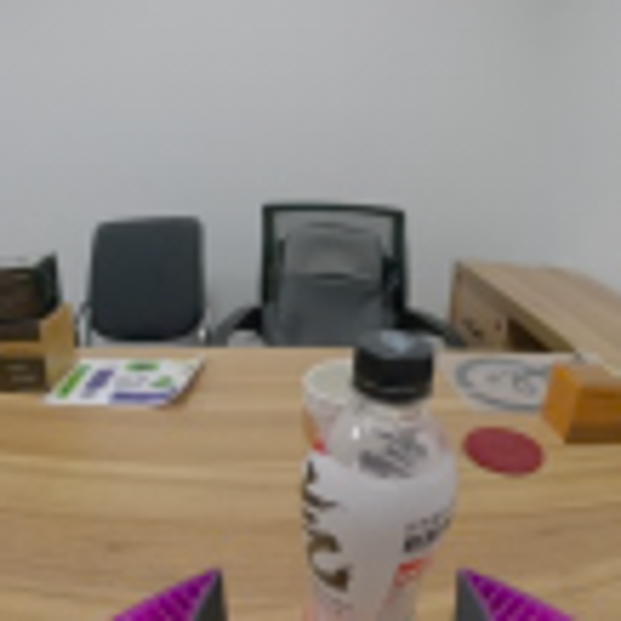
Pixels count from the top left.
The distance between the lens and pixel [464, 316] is 139.8 cm.
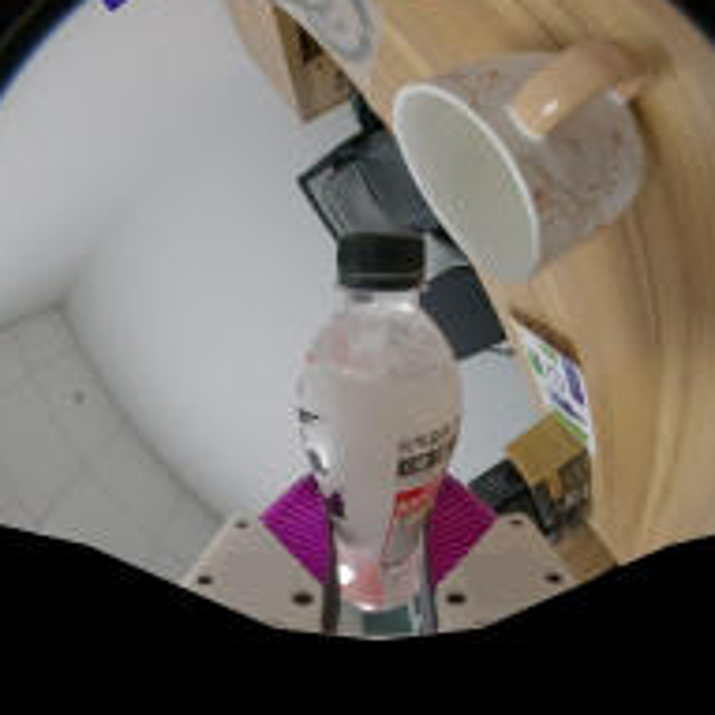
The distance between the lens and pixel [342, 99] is 86.4 cm.
